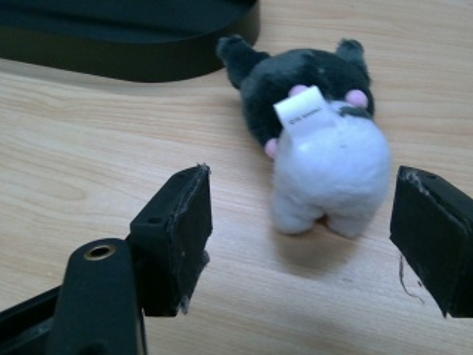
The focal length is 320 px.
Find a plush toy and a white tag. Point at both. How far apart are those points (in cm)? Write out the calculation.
Plush toy: at (330, 150), depth ≈ 11.9 cm
White tag: at (305, 114), depth ≈ 12.0 cm
Difference across the image ≈ 1.6 cm
Depth difference = 12.0 − 11.9 = 0.1 cm
Straight-line distance = √(difference across the image² + depth difference²) = √(1.6² + 0.1²) = 1.6 cm
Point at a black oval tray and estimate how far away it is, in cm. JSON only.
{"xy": [101, 28], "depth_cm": 26.2}
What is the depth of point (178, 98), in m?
0.215
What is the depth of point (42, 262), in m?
0.144
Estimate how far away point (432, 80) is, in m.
0.234
